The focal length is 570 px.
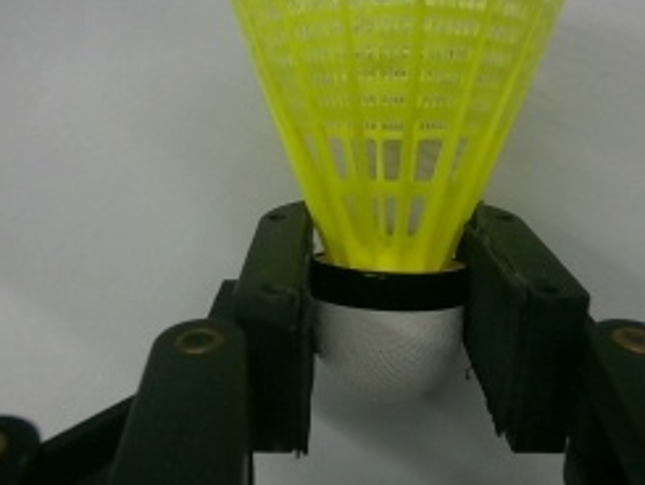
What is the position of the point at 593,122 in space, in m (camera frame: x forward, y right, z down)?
(0.122, 0.059, -0.026)

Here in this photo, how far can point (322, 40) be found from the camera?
65 mm

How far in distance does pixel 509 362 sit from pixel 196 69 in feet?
0.341

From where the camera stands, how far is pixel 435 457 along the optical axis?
0.112 metres

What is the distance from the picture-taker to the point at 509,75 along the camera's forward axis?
2.58 inches

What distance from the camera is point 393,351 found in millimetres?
79

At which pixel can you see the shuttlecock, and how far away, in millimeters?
(401,59), 63 millimeters

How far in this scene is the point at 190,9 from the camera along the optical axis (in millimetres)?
143

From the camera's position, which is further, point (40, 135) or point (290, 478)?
point (40, 135)

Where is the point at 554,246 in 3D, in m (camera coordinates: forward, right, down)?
(0.118, 0.048, 0.001)

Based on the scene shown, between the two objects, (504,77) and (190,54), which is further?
(190,54)

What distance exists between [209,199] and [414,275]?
69 millimetres

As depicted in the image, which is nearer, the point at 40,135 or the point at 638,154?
the point at 638,154

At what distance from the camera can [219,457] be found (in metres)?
0.050

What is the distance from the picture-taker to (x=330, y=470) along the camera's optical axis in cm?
11.4

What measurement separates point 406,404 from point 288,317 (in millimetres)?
57

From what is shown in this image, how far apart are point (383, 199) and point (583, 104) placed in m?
0.076

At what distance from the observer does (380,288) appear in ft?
0.249
